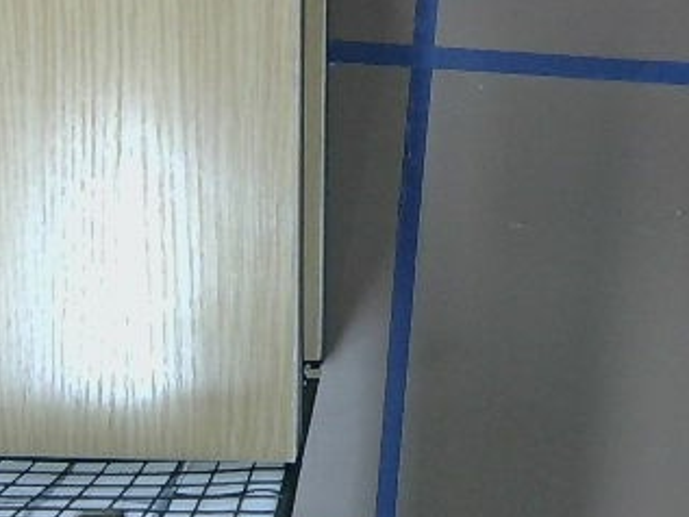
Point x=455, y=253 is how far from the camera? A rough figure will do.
47 centimeters
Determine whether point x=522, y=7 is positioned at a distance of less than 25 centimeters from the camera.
No
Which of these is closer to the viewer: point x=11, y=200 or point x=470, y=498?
Point x=11, y=200
